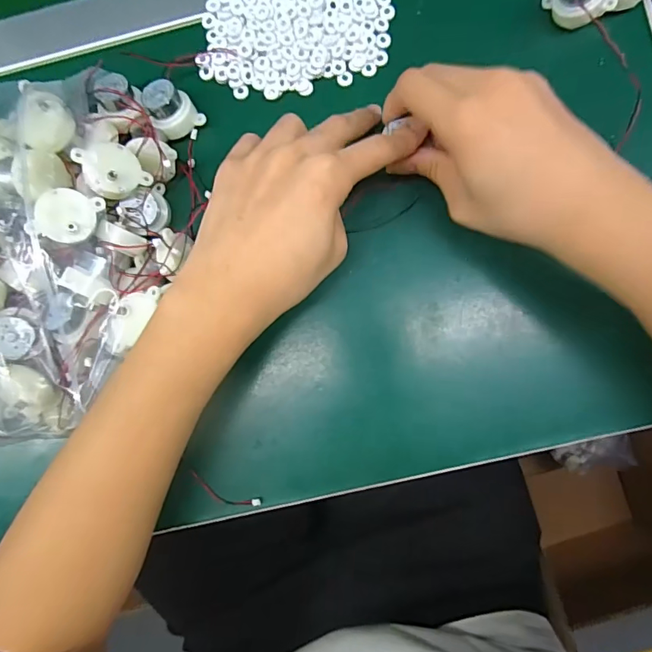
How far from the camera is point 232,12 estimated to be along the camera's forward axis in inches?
12.49

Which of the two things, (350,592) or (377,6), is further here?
(350,592)

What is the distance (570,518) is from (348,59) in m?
1.371

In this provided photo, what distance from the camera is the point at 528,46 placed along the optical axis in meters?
0.309

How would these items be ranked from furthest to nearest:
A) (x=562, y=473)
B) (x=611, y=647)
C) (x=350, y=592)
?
(x=562, y=473) → (x=611, y=647) → (x=350, y=592)

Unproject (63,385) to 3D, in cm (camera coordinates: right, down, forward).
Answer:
(-15.7, 3.5, 27.0)

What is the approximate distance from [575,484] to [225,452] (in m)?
1.272

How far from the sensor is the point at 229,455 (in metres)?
0.306

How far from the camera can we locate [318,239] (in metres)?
0.238

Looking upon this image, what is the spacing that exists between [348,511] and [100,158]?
353mm

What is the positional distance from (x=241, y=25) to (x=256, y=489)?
0.321 meters

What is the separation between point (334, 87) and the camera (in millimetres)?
315

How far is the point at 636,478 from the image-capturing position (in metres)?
0.966

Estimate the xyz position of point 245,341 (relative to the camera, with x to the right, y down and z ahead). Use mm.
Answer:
(-43, 8, 242)

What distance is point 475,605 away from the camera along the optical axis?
16.67 inches

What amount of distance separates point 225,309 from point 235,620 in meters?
0.361

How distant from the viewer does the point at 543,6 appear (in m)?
0.307

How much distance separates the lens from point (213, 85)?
32.1cm

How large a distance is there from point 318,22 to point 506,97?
16.3 cm

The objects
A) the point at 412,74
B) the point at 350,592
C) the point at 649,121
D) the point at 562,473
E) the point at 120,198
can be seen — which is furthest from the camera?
the point at 562,473

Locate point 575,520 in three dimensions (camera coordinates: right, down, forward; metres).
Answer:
(0.694, 0.542, 1.256)

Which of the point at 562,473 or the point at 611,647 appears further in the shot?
the point at 562,473

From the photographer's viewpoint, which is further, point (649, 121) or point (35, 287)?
point (649, 121)
